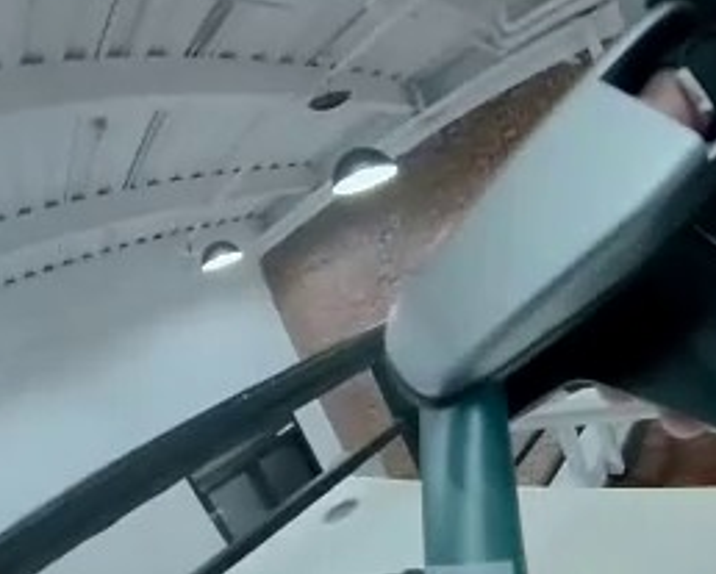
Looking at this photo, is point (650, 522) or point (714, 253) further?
point (650, 522)

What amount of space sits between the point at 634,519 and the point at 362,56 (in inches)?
156.09

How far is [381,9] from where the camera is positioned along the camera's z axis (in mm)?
2507

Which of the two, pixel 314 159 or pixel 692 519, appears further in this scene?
pixel 314 159

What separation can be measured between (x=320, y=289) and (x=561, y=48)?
4.33 meters

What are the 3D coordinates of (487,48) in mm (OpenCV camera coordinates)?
(934, -1961, 3143)

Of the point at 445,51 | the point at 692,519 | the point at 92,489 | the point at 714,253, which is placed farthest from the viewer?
the point at 445,51

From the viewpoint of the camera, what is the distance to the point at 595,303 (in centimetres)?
8.9

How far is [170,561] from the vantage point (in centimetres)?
449.2

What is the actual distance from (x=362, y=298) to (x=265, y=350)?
181.9cm

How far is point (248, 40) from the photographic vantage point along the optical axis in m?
2.89

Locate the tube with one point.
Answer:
(473, 542)

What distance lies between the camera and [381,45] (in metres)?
3.46

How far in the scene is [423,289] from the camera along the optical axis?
0.337 ft

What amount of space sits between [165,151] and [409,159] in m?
2.43

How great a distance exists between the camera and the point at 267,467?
6.10 metres

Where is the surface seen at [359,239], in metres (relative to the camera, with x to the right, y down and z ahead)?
(0.010, -0.601, 5.452)

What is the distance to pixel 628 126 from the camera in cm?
8.3
